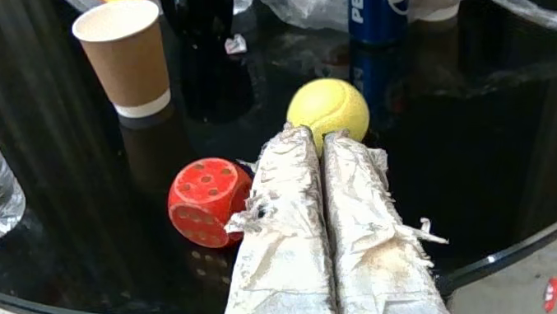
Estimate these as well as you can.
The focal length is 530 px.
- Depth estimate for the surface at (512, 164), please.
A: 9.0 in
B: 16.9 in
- B
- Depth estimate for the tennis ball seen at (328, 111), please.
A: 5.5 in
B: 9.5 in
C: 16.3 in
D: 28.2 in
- C
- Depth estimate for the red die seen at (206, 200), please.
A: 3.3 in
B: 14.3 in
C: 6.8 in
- B
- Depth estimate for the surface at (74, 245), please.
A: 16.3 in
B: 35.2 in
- A
